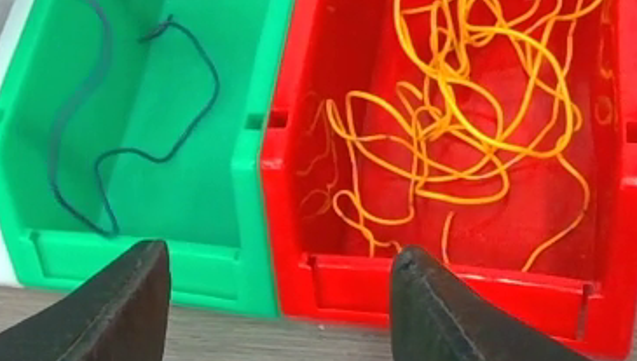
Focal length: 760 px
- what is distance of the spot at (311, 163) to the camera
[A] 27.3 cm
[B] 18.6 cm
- A
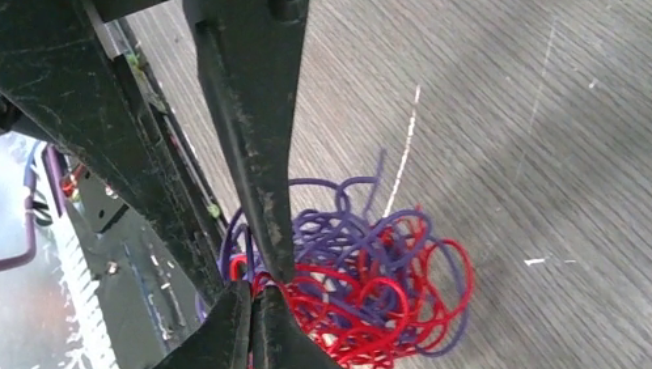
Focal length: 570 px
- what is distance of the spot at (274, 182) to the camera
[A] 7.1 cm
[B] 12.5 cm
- B
